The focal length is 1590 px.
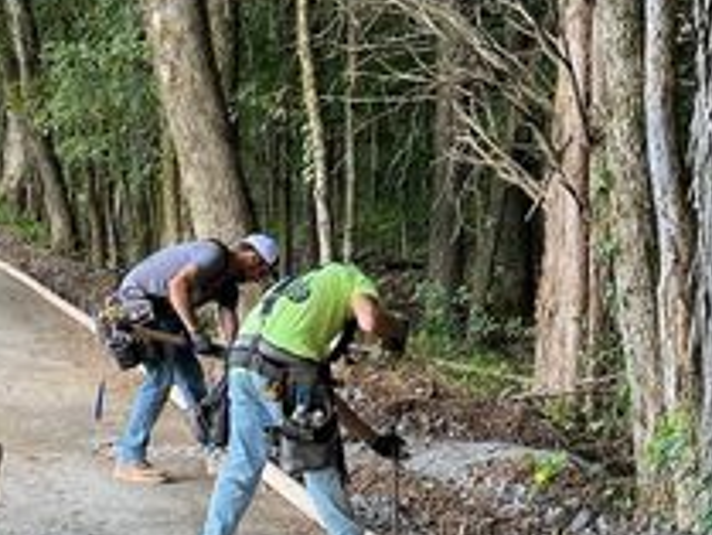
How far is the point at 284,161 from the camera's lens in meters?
22.5

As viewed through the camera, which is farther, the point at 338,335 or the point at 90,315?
the point at 90,315

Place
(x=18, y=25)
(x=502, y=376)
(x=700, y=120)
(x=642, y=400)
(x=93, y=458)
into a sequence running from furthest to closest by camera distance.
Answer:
(x=18, y=25) > (x=502, y=376) > (x=93, y=458) > (x=642, y=400) > (x=700, y=120)

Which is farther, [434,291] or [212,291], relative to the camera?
[434,291]

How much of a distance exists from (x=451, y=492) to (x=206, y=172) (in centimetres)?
515

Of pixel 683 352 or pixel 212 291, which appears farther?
pixel 212 291

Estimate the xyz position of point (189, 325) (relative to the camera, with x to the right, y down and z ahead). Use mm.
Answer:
(-928, 320, 8833)

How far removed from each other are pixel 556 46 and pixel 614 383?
7.20 feet

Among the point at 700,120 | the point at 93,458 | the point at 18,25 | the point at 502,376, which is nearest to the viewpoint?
the point at 700,120

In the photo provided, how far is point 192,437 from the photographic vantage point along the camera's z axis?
10637 mm

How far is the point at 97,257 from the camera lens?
82.2 ft

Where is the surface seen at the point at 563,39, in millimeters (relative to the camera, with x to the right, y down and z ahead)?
(1362, -1499, 10445)

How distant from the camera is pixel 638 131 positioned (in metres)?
7.94

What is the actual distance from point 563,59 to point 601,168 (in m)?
1.14

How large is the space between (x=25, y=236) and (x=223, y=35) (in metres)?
16.4

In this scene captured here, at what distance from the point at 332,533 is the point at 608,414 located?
13.8ft

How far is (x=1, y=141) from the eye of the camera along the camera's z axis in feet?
137

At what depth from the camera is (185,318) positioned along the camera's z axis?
28.3ft

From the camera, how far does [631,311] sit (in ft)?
25.8

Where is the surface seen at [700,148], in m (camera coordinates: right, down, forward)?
(1.40, -0.49, 6.55)

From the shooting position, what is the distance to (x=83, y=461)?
32.4 feet

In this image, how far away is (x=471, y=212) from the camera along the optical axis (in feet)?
72.1

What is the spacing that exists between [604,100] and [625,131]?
0.38 meters
